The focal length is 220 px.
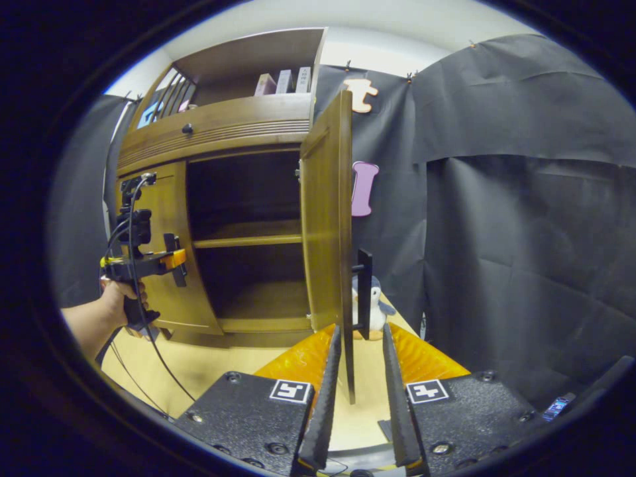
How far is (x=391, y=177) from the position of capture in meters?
1.059

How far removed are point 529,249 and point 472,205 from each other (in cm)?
28.6

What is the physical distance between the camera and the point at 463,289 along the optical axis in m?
0.659

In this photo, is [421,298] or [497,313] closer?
[497,313]

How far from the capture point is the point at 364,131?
39.53 inches

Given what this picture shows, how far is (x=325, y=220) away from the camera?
202 mm

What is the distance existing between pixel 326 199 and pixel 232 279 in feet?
2.501

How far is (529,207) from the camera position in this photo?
1.192 feet

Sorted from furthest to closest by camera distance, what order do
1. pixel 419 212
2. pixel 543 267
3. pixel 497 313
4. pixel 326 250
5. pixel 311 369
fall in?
1. pixel 419 212
2. pixel 497 313
3. pixel 543 267
4. pixel 326 250
5. pixel 311 369

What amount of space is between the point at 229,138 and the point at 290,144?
13.6 centimetres

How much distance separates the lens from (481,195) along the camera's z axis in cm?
55.2

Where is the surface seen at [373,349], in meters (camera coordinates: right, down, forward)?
(0.144, 0.365, 0.521)

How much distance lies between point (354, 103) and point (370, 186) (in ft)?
1.887

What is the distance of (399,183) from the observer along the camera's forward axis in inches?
41.86

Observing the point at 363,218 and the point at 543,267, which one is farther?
the point at 363,218

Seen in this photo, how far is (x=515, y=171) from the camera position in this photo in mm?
391

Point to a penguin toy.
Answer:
(374, 308)

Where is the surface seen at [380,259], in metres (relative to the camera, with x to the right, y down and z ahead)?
(0.356, 0.136, 1.170)
